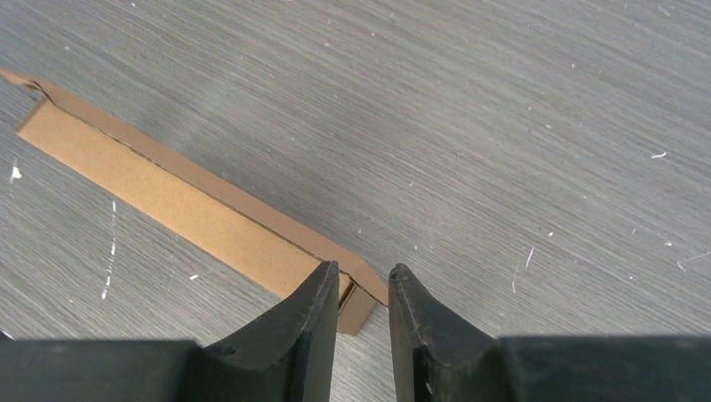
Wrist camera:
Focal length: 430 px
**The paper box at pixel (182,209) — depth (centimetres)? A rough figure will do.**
It's about 20 centimetres away.

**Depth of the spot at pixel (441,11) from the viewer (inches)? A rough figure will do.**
Approximately 16 inches.

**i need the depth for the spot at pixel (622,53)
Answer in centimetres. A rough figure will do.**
It's roughly 37 centimetres from the lens.

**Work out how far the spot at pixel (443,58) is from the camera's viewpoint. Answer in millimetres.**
378 millimetres, roughly.

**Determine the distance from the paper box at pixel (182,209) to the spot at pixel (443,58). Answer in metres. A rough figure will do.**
Straight line: 0.27 metres.

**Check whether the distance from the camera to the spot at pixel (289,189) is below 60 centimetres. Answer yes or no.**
Yes

